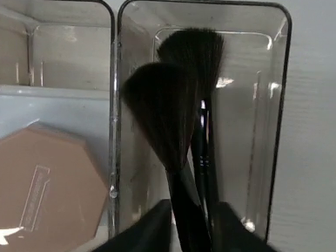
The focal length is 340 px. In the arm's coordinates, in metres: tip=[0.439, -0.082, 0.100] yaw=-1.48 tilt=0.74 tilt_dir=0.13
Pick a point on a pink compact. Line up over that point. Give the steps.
Pink compact: pixel (32, 198)
Spot straight below the gripper: (203, 177)
Offset right in the image ~ -0.078 m
Offset up in the image ~ 0.000 m
Image right, in the arm's axes = (cos(yaw), sin(yaw)) = (cos(-1.48), sin(-1.48)) = (0.091, -0.996)
Image up, in the arm's axes = (-sin(yaw), cos(yaw)) = (0.996, 0.091)
Move = offset right * image right + offset up * image up = -0.078 * (0.091, -0.996) + 0.000 * (0.996, 0.091) = (-0.007, 0.078) m
New position = tip + move = (0.439, -0.082) + (-0.007, 0.078) = (0.432, -0.004) m
Distance to move = sqrt((-0.007)**2 + 0.078**2) = 0.078 m
Lined up already (within 0.02 m)? 0.078 >= 0.02, so no
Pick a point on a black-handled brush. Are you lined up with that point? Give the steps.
Black-handled brush: pixel (165, 111)
Spot straight below the gripper: (203, 177)
Offset right in the image ~ -0.012 m
Offset up in the image ~ 0.041 m
Image right, in the arm's axes = (cos(yaw), sin(yaw)) = (cos(-1.48), sin(-1.48)) = (0.091, -0.996)
Image up, in the arm's axes = (-sin(yaw), cos(yaw)) = (0.996, 0.091)
Move = offset right * image right + offset up * image up = -0.012 * (0.091, -0.996) + 0.041 * (0.996, 0.091) = (0.040, 0.016) m
New position = tip + move = (0.439, -0.082) + (0.040, 0.016) = (0.479, -0.066) m
Distance to move = sqrt(0.040**2 + 0.016**2) = 0.043 m
Lined up (within 0.02 m)? 0.043 >= 0.02, so no
